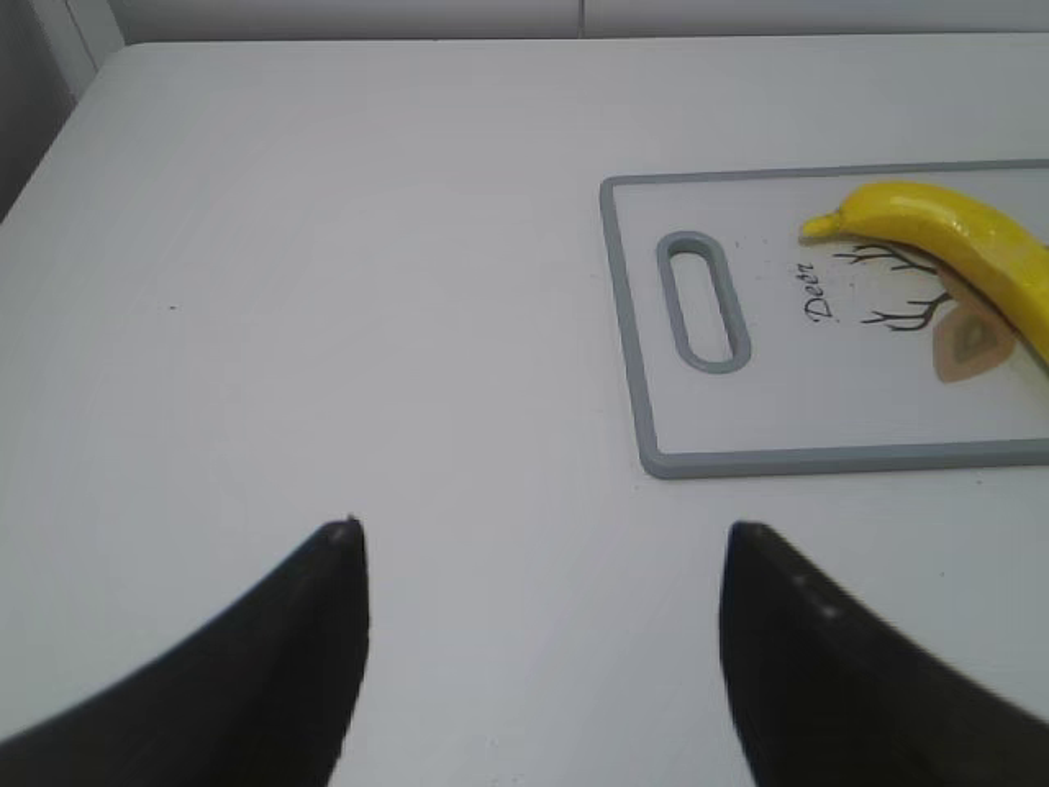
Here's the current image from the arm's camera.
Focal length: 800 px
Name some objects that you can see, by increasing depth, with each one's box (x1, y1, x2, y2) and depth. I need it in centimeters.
- white cutting board: [602, 162, 1049, 477], 41.5 cm
- yellow banana: [802, 182, 1049, 362], 43.8 cm

